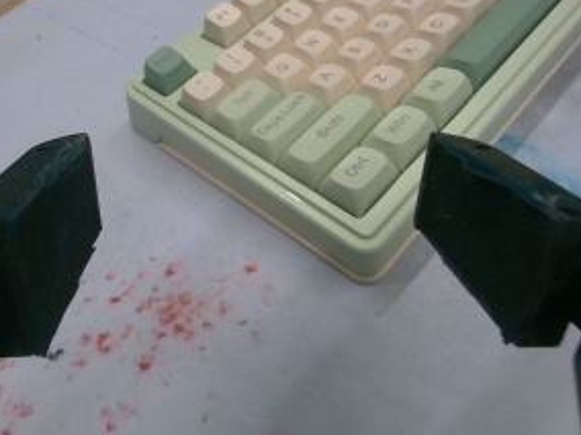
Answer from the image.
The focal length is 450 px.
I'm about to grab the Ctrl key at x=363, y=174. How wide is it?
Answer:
2 centimeters
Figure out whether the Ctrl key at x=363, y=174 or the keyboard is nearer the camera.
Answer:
the Ctrl key
